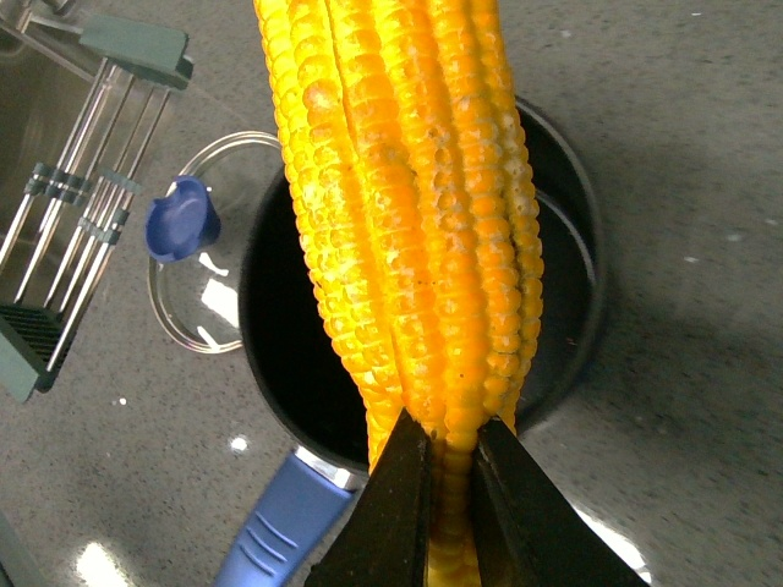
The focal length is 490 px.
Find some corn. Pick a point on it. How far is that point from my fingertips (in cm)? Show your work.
Where the fingertips would meet: at (430, 408), depth ~ 10.0 cm
Corn: at (409, 174), depth ~ 8.6 cm
Ahead = object depth - fingertip depth = 8.6 - 10.0 = -1.4 cm
Right of the fingertips ~ -0.5 cm
Down from the fingertips ~ -4.5 cm
Straight-line distance = sqrt(ahead**2 + right**2 + down**2) = sqrt((-1.4)**2 + (-0.5)**2 + (-4.5)**2) = 4.7 cm
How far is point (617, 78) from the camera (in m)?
0.26
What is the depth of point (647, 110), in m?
0.25
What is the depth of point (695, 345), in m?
0.23
